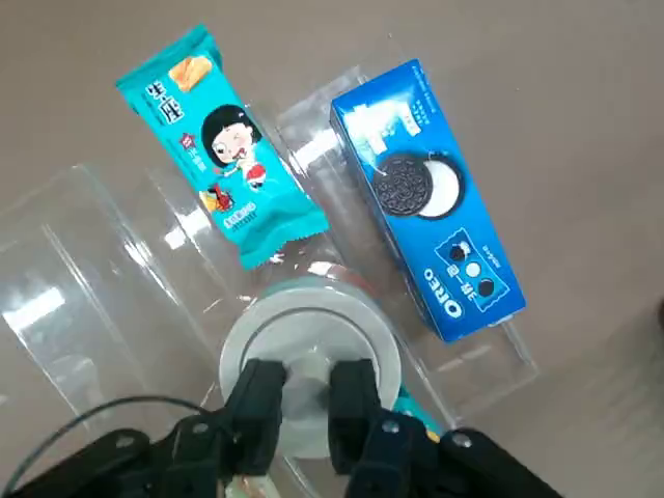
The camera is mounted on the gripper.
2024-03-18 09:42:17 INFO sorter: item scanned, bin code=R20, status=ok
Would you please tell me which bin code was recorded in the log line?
The recorded bin code is R20.
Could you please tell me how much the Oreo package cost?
I'm sorry, but I can't tell the price from this photo.
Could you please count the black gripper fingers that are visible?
There are two black gripper fingers visible.
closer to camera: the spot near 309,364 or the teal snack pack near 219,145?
The spot near 309,364.
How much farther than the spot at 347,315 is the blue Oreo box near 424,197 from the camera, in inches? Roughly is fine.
About 4 inches.
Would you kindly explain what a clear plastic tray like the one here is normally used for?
It is normally used for holding and organising small items.
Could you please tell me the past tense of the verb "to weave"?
Usually "wove".
